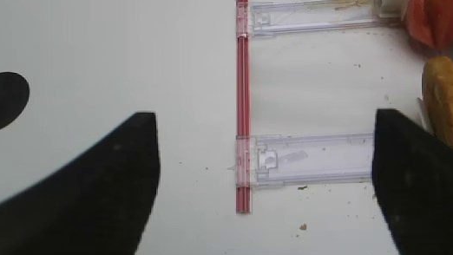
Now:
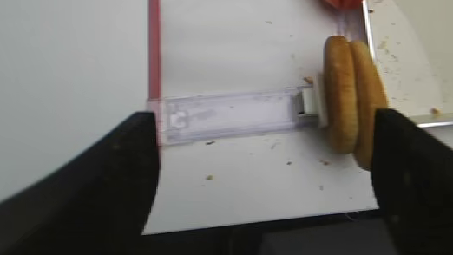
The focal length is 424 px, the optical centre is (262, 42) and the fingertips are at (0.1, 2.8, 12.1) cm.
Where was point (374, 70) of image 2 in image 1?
out of view
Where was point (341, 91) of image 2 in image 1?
[451, 103]
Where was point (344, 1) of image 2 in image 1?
[438, 37]
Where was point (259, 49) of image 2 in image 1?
[349, 90]
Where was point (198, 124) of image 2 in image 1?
[288, 166]
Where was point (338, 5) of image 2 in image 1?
[431, 43]
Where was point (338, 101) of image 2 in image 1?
[449, 114]
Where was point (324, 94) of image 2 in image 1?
[429, 120]
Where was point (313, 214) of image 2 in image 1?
out of view
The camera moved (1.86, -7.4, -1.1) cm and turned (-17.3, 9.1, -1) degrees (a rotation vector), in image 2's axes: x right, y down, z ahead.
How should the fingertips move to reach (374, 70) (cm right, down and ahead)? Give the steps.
Match in image 1: out of view, so can't triangulate
Estimated depth ≈ 28.3 cm
Right of the camera = (x − centre x) × depth ÷ focal length = (374 − 262) × 28.3 ÷ 424 = 7.5 cm
Down from the camera = (y − centre y) × depth ÷ focal length = (70 − 42) × 28.3 ÷ 424 = 1.9 cm
From the fingertips = (right, down, depth) − fingertips = (7.5, 1.9, 28.3) − (0.1, 2.8, 12.1) = (7.4, -0.9, 16.2) cm
Between the fingers? no
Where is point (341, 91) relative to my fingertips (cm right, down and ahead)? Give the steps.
Match in image 1: (451, 103)
Lens distortion: small
With the camera's turn undone = (451, 103) rotated by (17.3, -9.1, 1) degrees = (375, -24)
Disparity in y = -24 − 91 = -115 px
Pixels from centre = -24 − 42 = -66 px
Depth = (focal length × move down − pixels from centre × move ahead) ÷ disparity = (424 × (-7.4) − (-66) × (-1.1)) ÷ (-115) = (-3137.6 − 72.6) ÷ (-115) = -3210.2 ÷ (-115) = 27.9 cm
Right of the camera = (x − centre x) × depth ÷ focal length = (341 − 262) × 27.9 ÷ 424 = 5.2 cm
Down from the camera = (y − centre y) × depth ÷ focal length = (91 − 42) × 27.9 ÷ 424 = 3.2 cm
From the fingertips = (right, down, depth) − fingertips = (5.2, 3.2, 27.9) − (0.1, 2.8, 12.1) = (5.1, 0.4, 15.8) cm
Between the fingers? no
